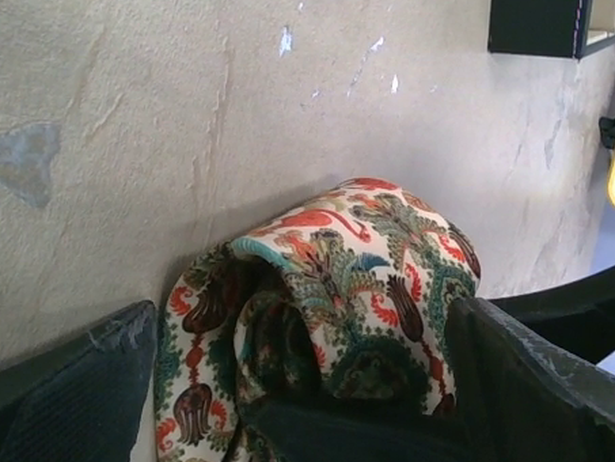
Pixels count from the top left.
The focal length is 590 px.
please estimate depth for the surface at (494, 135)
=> Roughly 33.9 centimeters.
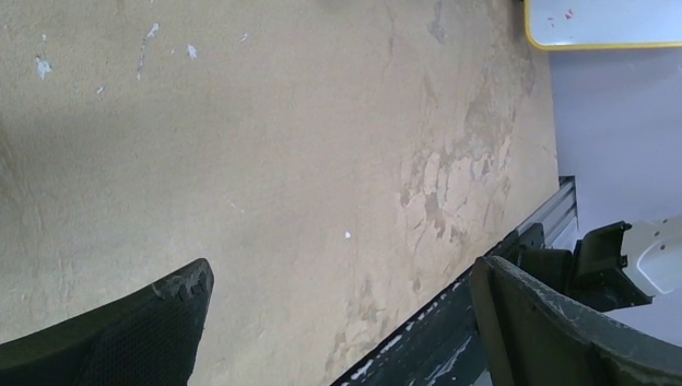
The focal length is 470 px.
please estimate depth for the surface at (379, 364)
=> Roughly 37.3 centimeters.
